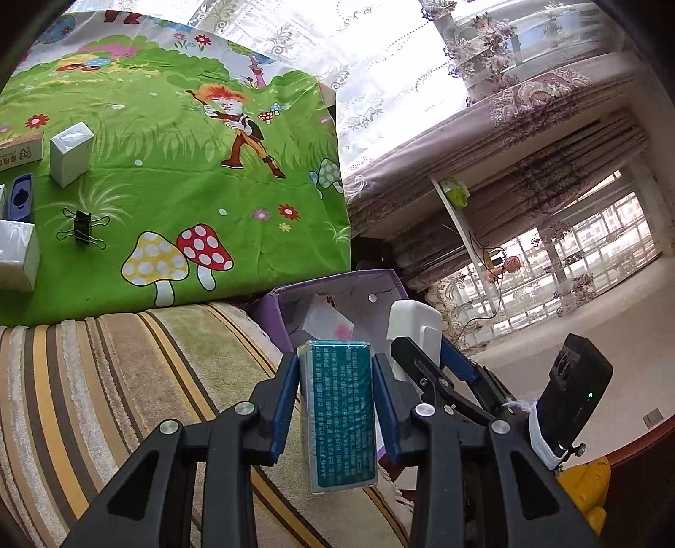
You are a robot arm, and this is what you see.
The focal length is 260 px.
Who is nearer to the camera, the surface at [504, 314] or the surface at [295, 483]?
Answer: The surface at [295, 483]
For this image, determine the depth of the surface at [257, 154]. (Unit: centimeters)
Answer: 35 cm
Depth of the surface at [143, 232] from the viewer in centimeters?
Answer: 19 cm
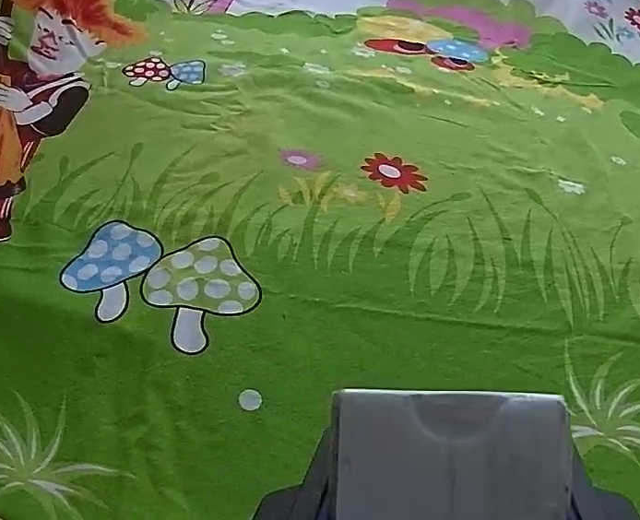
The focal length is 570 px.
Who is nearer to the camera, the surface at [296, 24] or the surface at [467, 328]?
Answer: The surface at [467, 328]
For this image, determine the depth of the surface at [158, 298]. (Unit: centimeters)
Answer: 26 cm
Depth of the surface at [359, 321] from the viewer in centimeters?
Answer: 27 cm
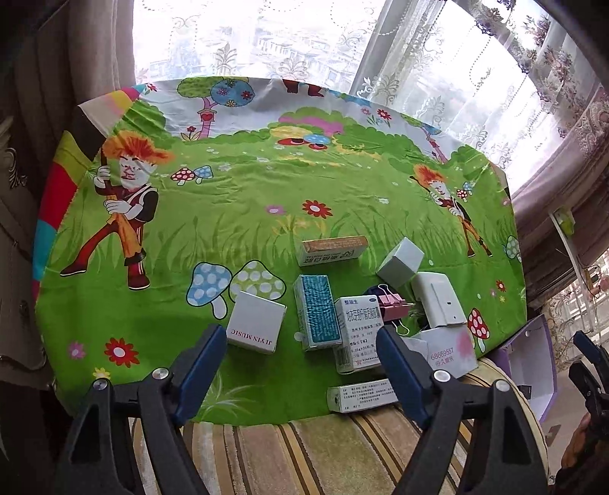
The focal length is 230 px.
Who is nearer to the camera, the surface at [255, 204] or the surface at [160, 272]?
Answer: The surface at [160, 272]
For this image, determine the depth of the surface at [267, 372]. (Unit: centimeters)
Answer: 20 cm
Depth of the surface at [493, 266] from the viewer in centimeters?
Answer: 37 cm
